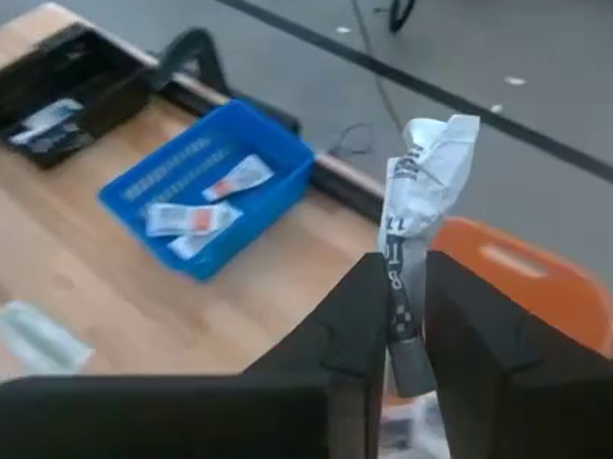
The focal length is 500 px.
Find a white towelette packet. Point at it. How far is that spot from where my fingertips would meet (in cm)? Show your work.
Where the fingertips would meet: at (408, 271), depth ≈ 10.9 cm
White towelette packet: at (427, 174), depth ≈ 10.2 cm
Forward = object depth − fingertip depth = 10.2 − 10.9 = -0.7 cm
Right of the fingertips ≈ 0.3 cm
Down from the fingertips ≈ -2.1 cm
Total distance = √(forward² + right² + down²) = √((-0.7)² + 0.3² + (-2.1)²) = 2.2 cm
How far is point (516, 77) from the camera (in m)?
1.830
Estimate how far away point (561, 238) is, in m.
1.406
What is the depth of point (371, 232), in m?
0.447
